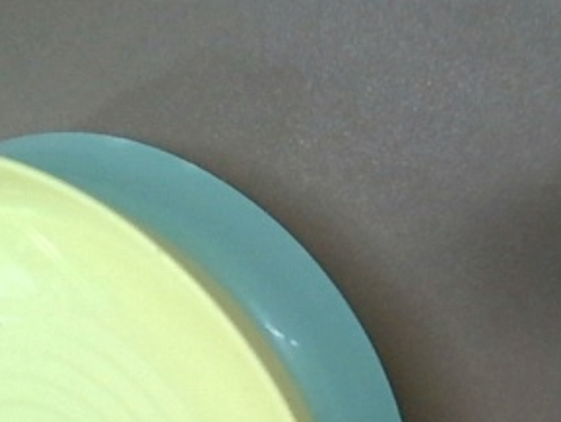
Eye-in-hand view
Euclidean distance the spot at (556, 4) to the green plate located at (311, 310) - 83 mm
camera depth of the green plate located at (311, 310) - 171 mm
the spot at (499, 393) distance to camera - 163 mm
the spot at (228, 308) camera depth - 153 mm
